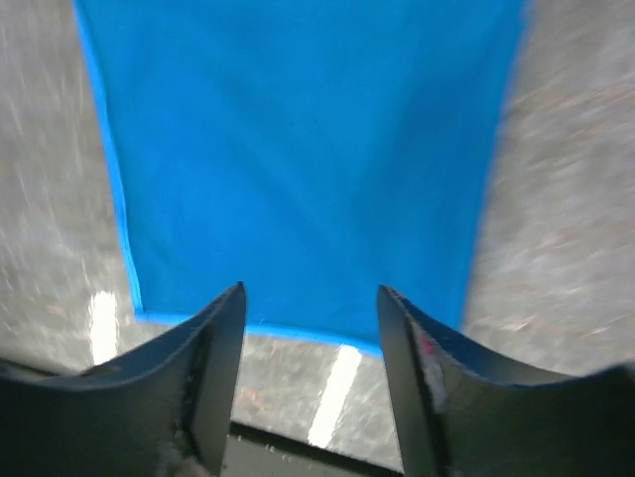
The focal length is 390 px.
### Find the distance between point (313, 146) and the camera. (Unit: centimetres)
23.8 centimetres

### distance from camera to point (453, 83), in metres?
0.211 metres

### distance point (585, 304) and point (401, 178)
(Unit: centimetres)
15.3 centimetres

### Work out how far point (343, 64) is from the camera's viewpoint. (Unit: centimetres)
21.6 centimetres

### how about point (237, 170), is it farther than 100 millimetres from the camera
yes

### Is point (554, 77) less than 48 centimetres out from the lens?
yes

